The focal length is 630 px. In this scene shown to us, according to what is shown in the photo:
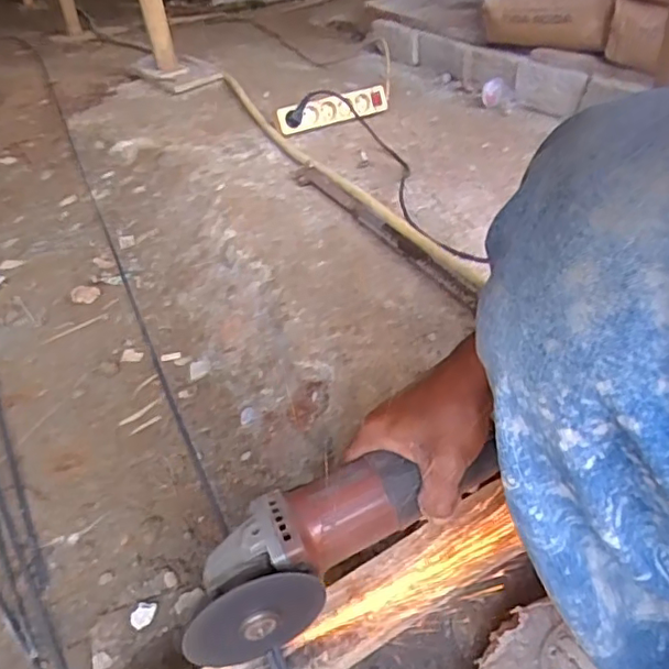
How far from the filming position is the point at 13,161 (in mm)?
1517

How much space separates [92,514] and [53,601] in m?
0.110

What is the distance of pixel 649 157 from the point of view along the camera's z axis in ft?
0.620

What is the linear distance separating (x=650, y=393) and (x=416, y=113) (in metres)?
1.423

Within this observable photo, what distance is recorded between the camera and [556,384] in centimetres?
21.6

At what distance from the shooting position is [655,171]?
0.611ft

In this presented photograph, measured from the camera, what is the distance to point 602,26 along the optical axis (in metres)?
1.278

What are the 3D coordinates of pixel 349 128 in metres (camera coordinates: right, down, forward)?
(0.034, -0.467, 1.437)

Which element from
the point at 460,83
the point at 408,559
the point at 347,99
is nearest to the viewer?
the point at 408,559

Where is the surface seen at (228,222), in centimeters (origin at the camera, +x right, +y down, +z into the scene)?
(-17.8, -18.7, 106.3)

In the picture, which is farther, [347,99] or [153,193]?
[347,99]

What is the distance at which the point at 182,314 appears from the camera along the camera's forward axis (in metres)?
0.975

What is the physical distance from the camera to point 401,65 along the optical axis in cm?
179.4

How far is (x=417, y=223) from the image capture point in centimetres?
104.8

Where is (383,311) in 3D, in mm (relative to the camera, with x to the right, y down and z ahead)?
(66, -31, 859)

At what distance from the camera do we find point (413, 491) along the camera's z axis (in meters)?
0.469

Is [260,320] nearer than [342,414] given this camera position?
No

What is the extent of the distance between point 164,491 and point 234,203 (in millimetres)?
552

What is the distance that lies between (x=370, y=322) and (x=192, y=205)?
521 millimetres

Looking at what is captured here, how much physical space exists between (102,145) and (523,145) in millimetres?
948

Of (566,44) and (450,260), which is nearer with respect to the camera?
(450,260)

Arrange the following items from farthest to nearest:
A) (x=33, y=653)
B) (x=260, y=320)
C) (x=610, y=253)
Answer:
(x=260, y=320) > (x=33, y=653) > (x=610, y=253)

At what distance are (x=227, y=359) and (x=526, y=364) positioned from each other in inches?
27.61
